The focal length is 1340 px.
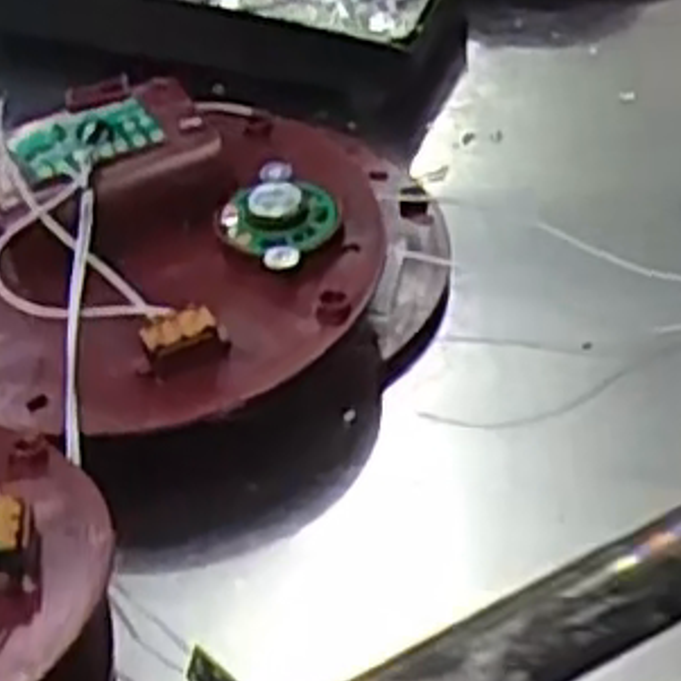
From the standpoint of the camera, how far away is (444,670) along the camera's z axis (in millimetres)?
149

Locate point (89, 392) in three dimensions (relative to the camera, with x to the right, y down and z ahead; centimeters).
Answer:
(-5.5, 1.2, 29.6)

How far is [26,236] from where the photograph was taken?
32.8cm

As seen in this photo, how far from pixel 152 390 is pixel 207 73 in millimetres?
177

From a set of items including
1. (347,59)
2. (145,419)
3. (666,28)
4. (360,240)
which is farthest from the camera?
(666,28)

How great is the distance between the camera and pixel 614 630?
15.2 centimetres

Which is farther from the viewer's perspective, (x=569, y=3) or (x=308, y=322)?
(x=569, y=3)

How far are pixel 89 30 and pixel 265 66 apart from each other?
61 millimetres

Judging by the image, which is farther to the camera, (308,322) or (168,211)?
(168,211)

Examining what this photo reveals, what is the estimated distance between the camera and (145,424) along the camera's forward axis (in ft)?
0.955

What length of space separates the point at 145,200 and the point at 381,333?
0.224ft

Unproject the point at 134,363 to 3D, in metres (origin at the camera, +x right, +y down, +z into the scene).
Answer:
(-0.046, 0.005, 0.300)

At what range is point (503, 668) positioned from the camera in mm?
149

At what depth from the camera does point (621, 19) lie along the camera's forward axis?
18.39 inches

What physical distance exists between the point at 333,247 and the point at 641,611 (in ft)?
0.611

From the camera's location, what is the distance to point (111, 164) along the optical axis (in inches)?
13.32

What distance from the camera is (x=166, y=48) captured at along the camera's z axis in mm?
443

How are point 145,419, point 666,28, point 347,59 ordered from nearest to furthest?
1. point 145,419
2. point 347,59
3. point 666,28

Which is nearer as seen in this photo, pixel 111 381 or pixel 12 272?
pixel 111 381

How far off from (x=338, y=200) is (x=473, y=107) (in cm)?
9.9

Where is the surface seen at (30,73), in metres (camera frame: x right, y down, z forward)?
(-0.106, -0.091, 0.471)

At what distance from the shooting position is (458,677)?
0.148 metres

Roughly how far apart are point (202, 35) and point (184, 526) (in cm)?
18.4
